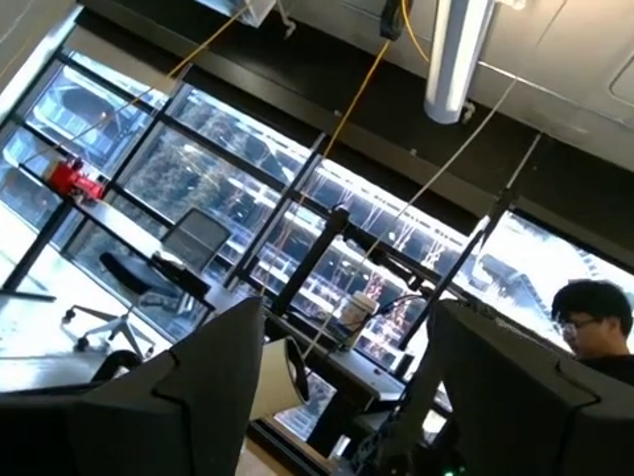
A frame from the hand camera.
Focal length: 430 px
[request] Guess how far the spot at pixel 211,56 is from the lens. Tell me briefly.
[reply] Approximately 4.0 m.
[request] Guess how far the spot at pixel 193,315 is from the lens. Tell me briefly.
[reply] Approximately 3.4 m.
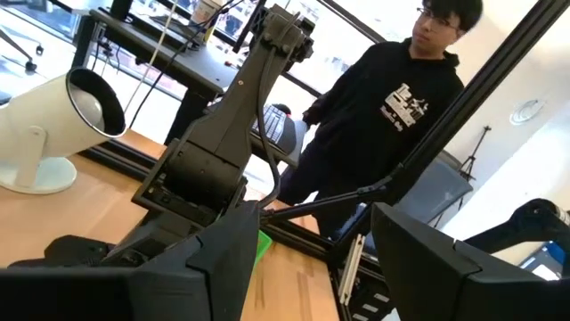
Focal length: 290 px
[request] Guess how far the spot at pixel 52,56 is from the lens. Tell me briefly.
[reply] Approximately 2.4 m.
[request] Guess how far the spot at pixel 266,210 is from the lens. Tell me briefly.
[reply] Approximately 0.7 m.
